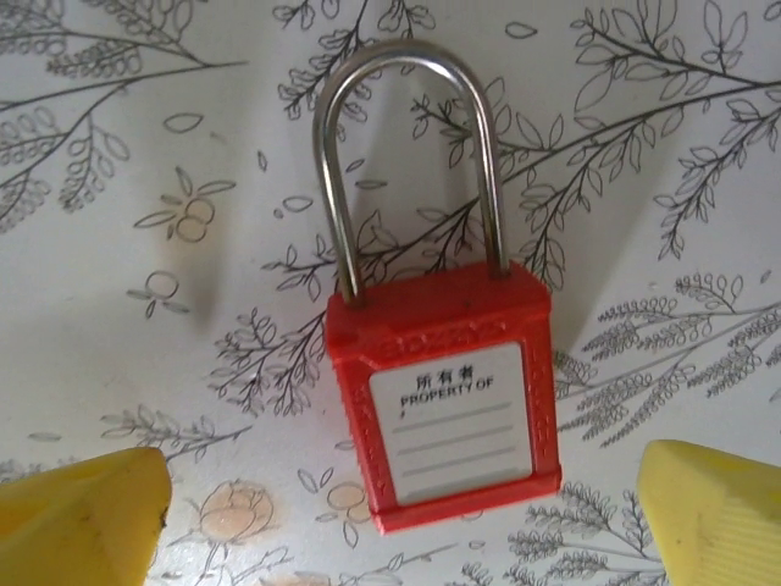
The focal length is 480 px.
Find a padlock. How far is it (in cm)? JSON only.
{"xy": [441, 354], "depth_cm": 8.1}
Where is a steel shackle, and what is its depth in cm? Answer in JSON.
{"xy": [403, 51], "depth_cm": 8.1}
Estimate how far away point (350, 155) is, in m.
0.087
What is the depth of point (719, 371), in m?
0.113
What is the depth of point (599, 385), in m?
0.111
